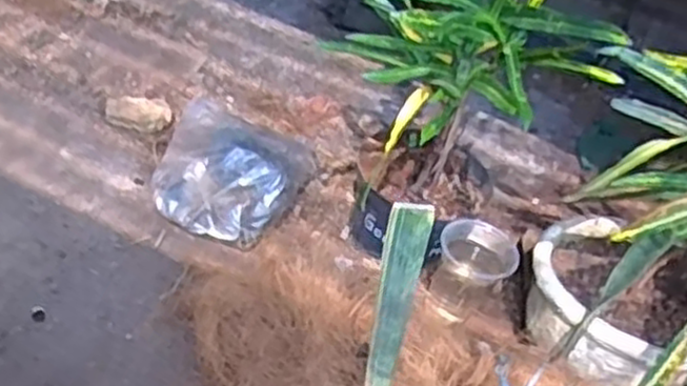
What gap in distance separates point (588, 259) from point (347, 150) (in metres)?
0.371

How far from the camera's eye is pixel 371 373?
406 mm

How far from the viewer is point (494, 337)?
0.952 metres

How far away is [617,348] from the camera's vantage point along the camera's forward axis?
2.679ft

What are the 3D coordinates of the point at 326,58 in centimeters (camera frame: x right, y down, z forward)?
(-3.0, -21.9, 128.7)

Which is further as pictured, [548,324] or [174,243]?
[174,243]

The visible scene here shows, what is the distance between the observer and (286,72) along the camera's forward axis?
4.162 feet

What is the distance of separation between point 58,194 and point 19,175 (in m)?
0.066

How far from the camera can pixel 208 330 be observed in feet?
2.666

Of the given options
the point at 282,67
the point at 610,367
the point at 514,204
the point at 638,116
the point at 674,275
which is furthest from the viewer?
the point at 282,67

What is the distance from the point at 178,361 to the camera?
0.847 m

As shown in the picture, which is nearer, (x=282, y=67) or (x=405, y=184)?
(x=405, y=184)

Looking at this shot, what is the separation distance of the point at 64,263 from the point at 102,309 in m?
0.087

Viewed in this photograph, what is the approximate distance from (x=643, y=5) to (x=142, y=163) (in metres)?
0.851

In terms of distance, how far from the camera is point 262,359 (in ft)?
2.681

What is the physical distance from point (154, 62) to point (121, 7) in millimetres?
155

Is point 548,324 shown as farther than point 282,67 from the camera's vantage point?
No

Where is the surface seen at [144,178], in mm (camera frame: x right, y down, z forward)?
(-273, -21, 1038)

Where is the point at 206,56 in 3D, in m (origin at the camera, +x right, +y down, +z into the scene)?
(-0.224, -0.222, 1.254)

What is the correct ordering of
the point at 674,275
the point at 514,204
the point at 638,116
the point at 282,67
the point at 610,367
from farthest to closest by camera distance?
the point at 282,67, the point at 514,204, the point at 674,275, the point at 610,367, the point at 638,116

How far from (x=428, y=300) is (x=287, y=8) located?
0.688 metres

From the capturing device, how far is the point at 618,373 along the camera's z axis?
2.709 feet

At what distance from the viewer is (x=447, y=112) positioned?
2.776 ft
